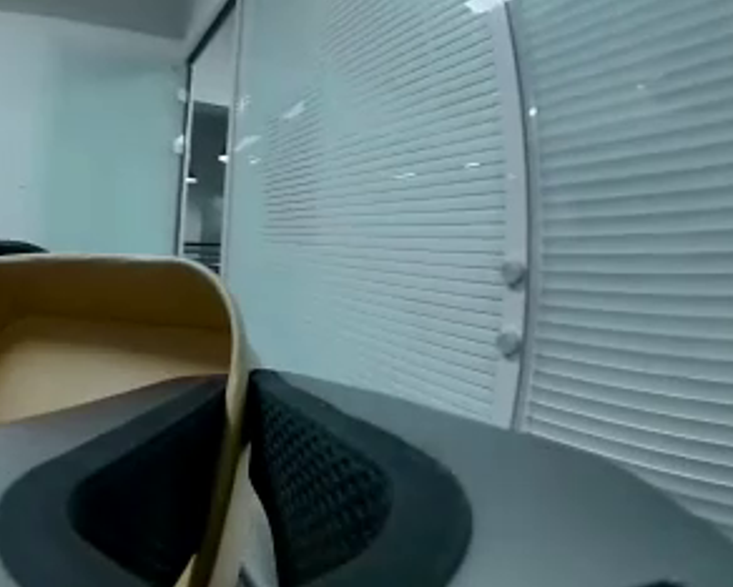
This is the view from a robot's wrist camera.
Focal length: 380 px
Measured from the camera, the container at [74, 344] is 0.13 m away.
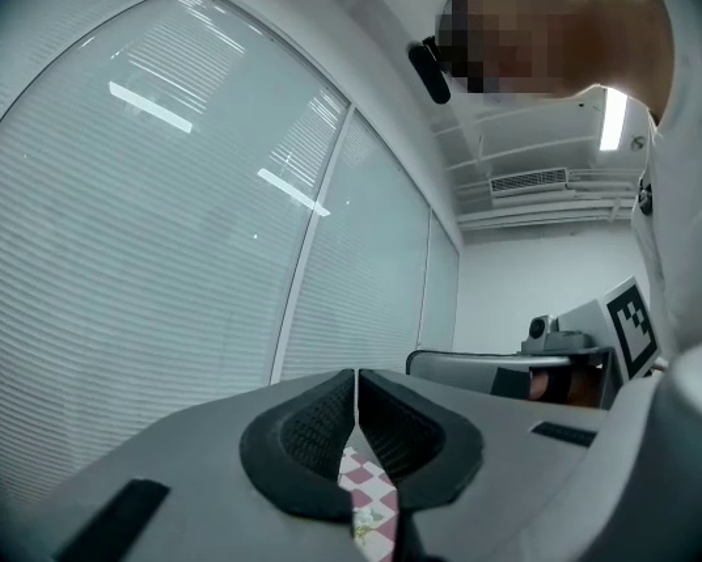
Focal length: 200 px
Measured from the camera, the spot at [436, 191] is 1.73 m away.
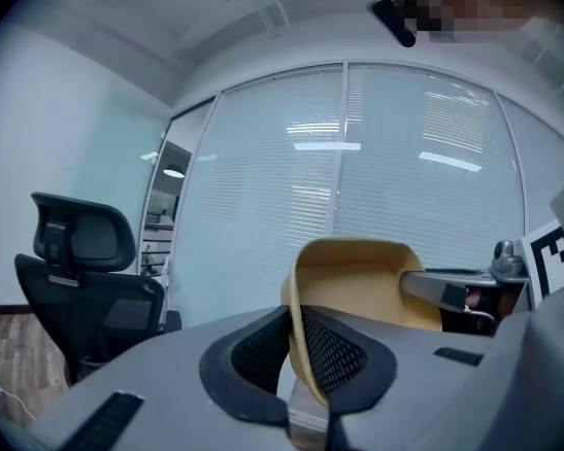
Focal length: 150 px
Measured from the camera, the spot at [412, 140] is 0.53 m away.
